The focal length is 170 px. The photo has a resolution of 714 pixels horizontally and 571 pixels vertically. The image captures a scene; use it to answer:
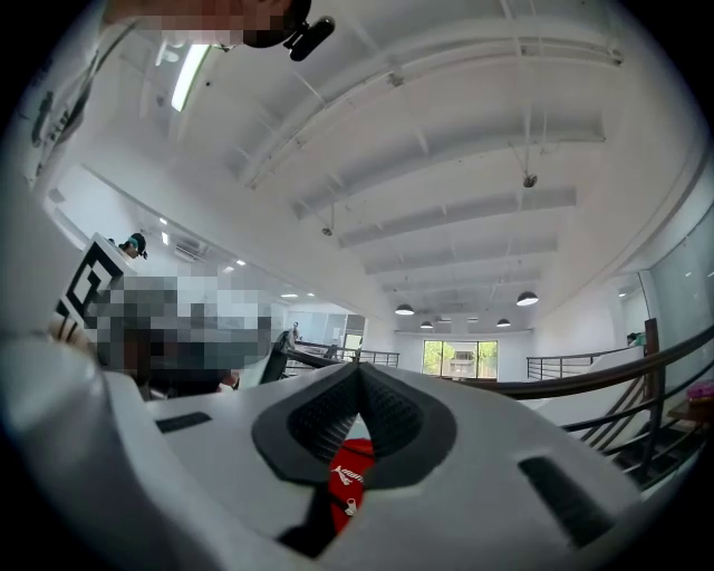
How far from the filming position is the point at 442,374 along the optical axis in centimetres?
630.7

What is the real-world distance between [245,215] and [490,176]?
4.251 m

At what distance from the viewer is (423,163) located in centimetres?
202.7

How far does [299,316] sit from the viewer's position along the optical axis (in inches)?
267.34

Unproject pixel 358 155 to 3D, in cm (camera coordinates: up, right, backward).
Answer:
(188.7, -0.1, -218.2)

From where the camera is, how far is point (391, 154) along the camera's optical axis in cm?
209.9

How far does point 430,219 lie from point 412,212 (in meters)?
0.410

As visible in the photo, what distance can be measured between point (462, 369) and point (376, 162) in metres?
7.844

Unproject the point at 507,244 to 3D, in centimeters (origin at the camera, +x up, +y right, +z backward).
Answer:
(88.1, 357.9, -324.2)

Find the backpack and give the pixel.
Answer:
(348, 473)

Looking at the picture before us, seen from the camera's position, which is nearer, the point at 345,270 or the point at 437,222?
the point at 437,222

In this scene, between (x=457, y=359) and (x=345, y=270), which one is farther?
(x=457, y=359)

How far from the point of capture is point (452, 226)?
10.788 feet

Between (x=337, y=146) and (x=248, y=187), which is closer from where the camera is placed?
(x=337, y=146)

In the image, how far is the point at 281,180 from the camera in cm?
270.0

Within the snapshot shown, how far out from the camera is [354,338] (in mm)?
6120

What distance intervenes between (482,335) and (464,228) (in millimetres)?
4829

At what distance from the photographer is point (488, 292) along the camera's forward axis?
16.003 feet
